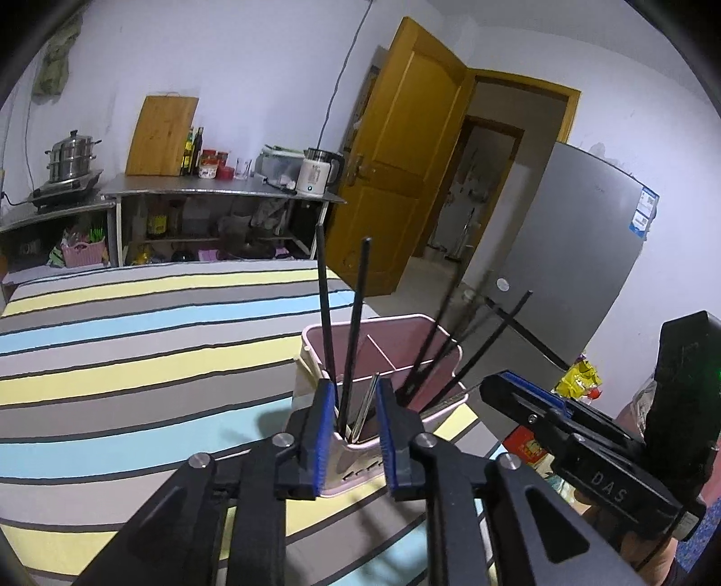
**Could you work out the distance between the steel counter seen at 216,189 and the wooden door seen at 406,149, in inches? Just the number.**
45.3

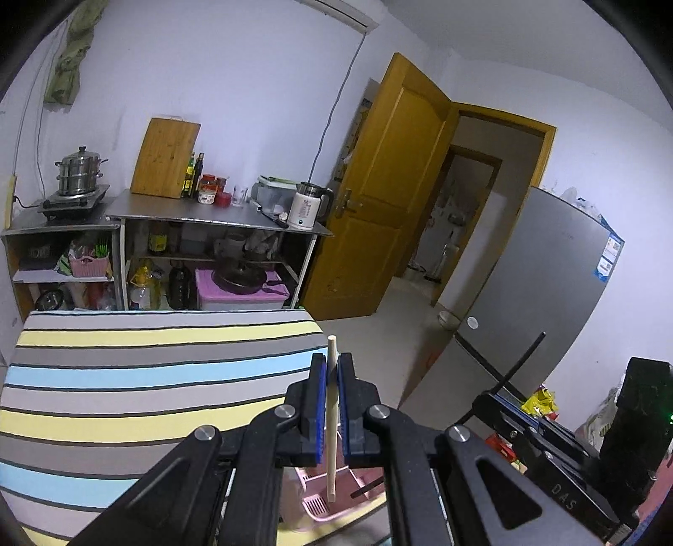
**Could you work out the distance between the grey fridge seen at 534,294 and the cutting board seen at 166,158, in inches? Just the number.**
74.4

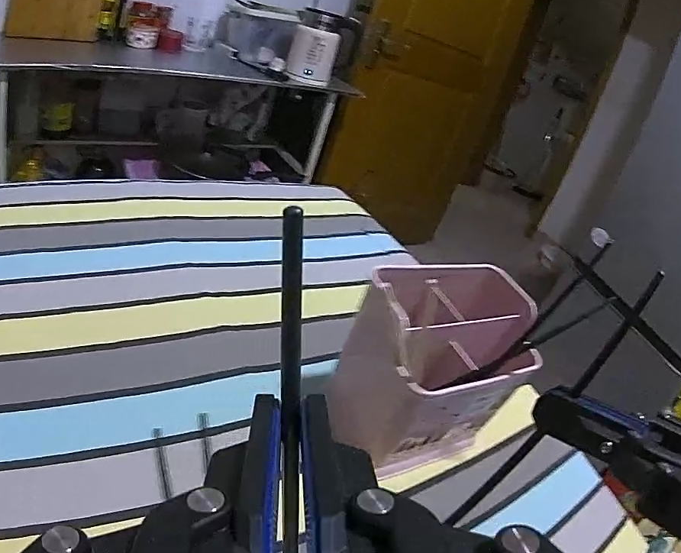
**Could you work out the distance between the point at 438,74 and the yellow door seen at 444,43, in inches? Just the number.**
5.3

